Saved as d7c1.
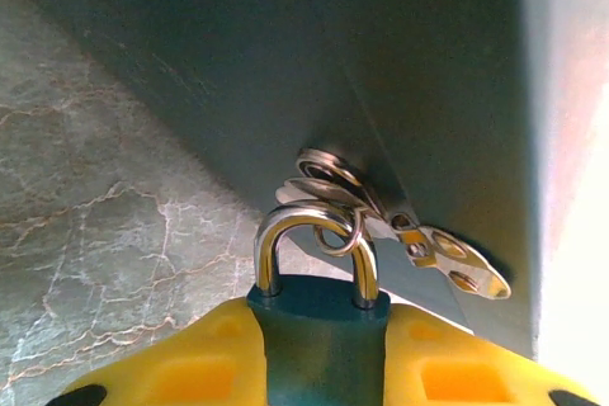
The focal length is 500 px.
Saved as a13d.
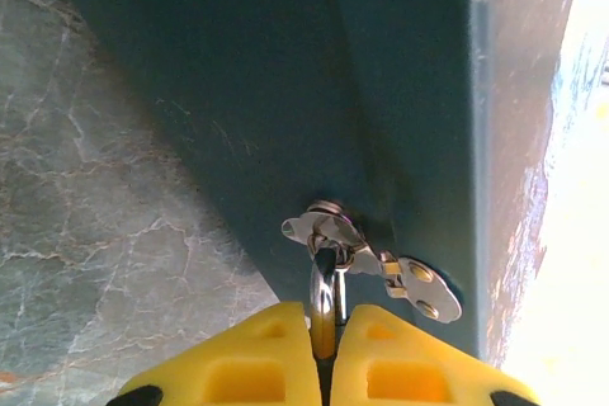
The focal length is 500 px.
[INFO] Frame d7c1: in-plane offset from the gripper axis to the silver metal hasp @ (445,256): 19 mm right; 23 mm up
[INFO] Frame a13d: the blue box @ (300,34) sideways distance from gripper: 3 mm left
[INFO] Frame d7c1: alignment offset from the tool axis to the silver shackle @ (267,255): 10 mm left; 20 mm up
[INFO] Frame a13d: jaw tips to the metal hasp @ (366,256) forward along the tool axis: 8 mm
